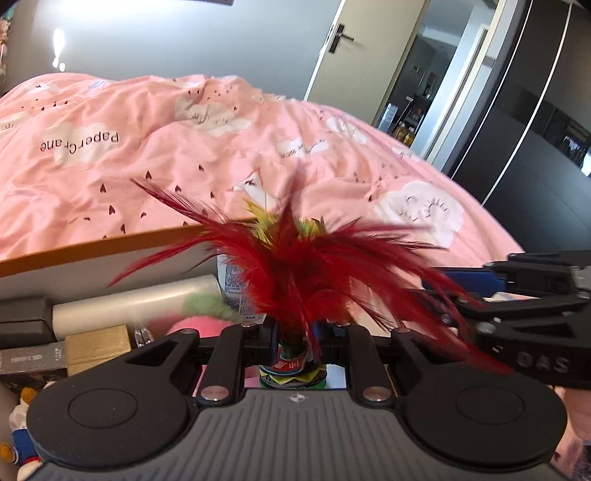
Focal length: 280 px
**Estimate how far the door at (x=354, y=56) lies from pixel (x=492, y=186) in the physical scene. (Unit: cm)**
142.7 cm

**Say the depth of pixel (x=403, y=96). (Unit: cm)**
401.4 cm

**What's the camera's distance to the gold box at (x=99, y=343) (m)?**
0.161 m

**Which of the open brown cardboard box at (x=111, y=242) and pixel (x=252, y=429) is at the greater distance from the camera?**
The open brown cardboard box at (x=111, y=242)

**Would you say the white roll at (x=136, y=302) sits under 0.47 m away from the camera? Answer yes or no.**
Yes

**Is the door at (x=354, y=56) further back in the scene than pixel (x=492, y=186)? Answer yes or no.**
Yes

